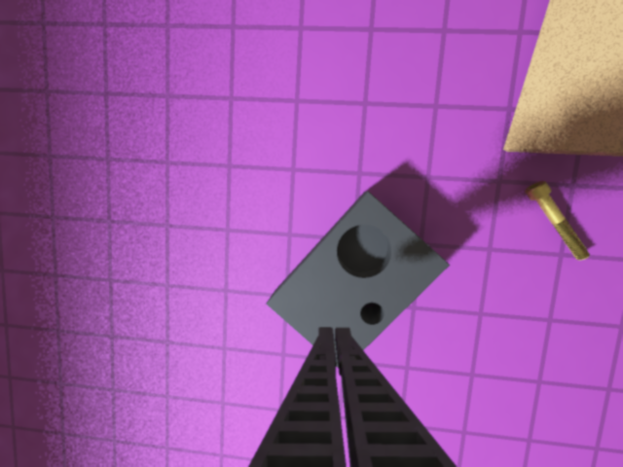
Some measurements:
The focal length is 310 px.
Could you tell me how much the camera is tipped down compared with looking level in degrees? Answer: 81
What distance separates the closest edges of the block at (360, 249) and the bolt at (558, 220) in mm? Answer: 68
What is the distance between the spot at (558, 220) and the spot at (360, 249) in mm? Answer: 125
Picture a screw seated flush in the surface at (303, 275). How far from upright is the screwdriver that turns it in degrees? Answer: 0
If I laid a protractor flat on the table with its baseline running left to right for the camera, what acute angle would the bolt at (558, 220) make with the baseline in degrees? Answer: 54
